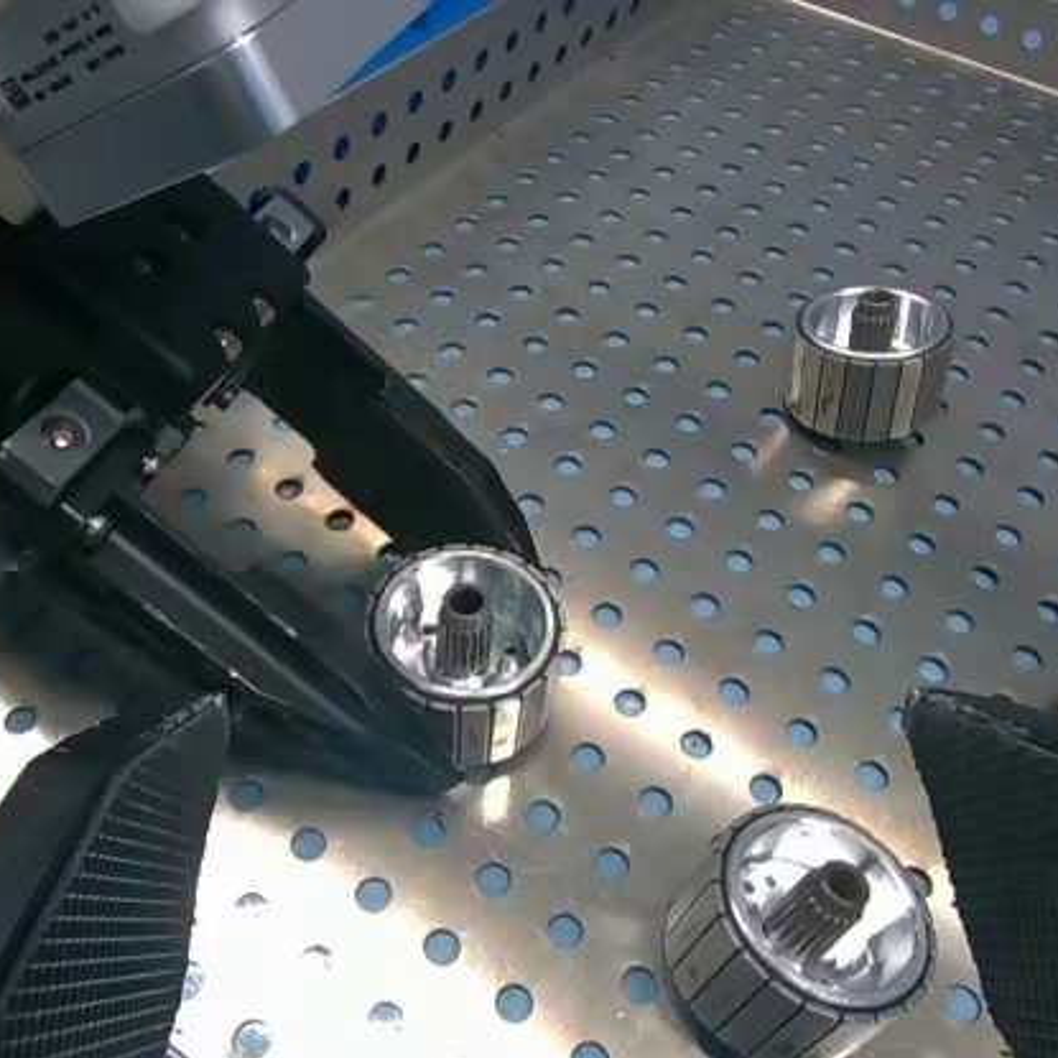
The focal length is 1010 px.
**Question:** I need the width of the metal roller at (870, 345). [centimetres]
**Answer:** 3 cm.

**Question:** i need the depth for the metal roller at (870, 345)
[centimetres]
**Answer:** 24 cm.

